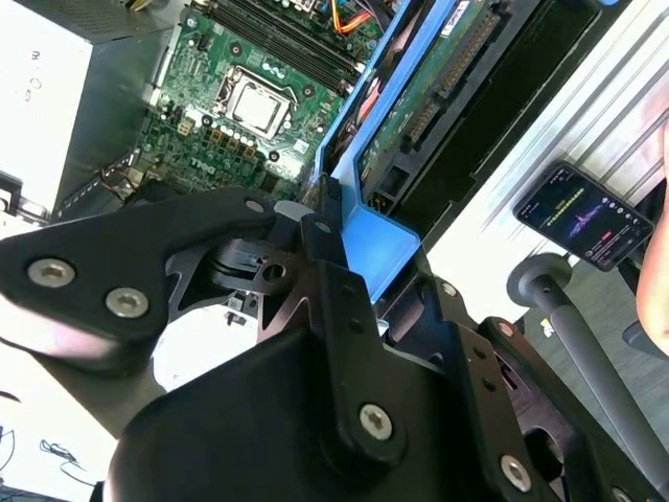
Not the length, the width: how wide is the phone?
(1) 34.2 centimeters
(2) 8.0 centimeters
(3) 3.8 centimeters
(4) 16.5 centimeters

2

Which has the larger depth value, the grey power supply box or the phone?
(1) the phone
(2) the grey power supply box

1

Tell me how far it is between the grey power supply box at (x=82, y=58) and the phone at (x=568, y=206).
(1) 83.9 centimeters
(2) 47.7 centimeters

2

